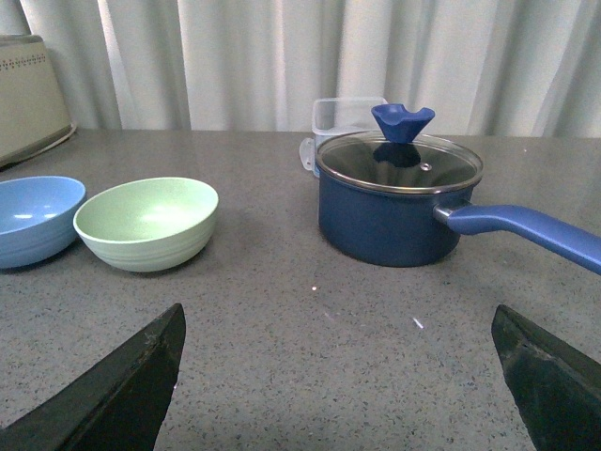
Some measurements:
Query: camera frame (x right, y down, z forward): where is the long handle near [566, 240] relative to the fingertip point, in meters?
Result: (0.169, -0.016, 0.146)
